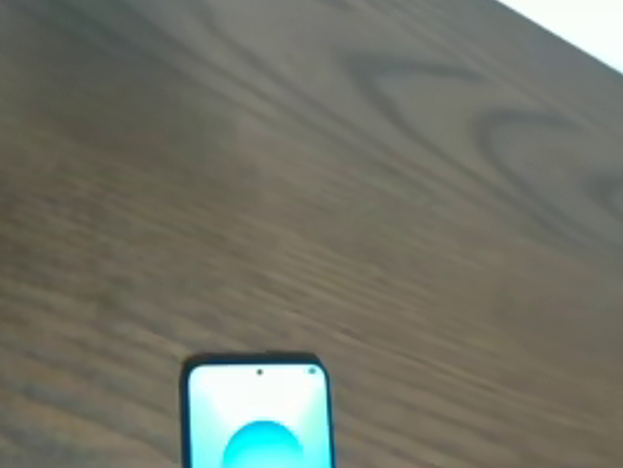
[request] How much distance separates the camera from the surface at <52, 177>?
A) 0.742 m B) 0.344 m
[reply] B)
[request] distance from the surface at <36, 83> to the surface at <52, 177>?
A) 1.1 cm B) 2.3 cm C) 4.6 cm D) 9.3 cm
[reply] C)
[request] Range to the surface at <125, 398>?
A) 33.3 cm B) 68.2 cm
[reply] A)
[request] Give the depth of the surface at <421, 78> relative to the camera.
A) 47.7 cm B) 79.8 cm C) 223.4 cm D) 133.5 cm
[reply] A)
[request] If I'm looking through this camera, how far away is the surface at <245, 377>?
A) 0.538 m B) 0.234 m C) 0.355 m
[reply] C)
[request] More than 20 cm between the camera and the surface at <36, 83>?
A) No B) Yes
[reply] B)
